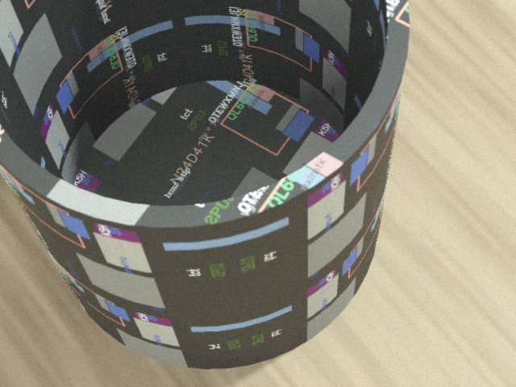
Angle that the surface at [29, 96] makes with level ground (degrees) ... 90
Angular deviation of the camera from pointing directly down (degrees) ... 26
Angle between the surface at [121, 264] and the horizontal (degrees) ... 90
